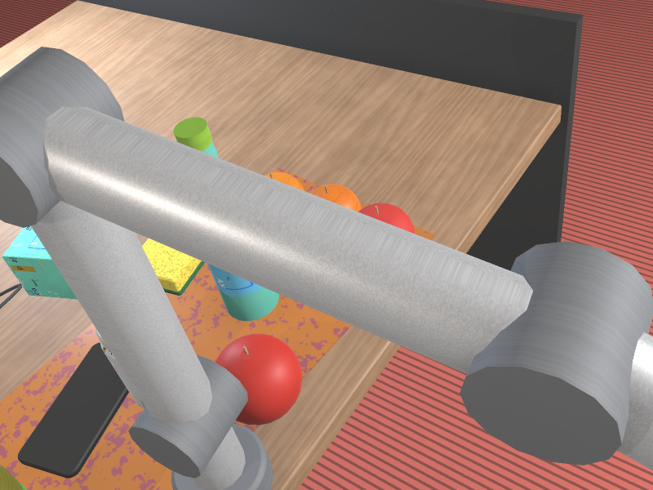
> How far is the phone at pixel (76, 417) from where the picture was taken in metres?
I'd say 0.690 meters.
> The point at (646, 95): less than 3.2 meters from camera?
yes
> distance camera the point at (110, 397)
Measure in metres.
Its depth is about 0.701 meters.
